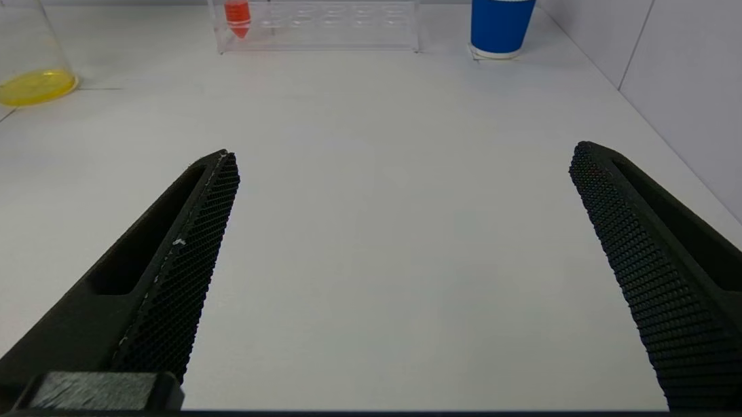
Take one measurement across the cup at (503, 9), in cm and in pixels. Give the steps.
Real size: about 6.3 cm
Edge pixels: (472, 9), (532, 10)
Size in the image = sqrt((532 - 472)^2 + (10 - 9)^2) = 60 px
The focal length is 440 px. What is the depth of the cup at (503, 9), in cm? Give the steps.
Depth = focal length * real size / size in the image = 440 * 6.3 / 60 = 46.2 cm
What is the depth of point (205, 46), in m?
0.537
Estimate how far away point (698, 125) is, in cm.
33.8
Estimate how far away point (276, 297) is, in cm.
25.5
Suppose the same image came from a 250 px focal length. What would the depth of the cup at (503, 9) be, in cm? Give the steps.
Depth = focal length * real size / size in the image = 250 * 6.3 / 60 = 26.2 cm
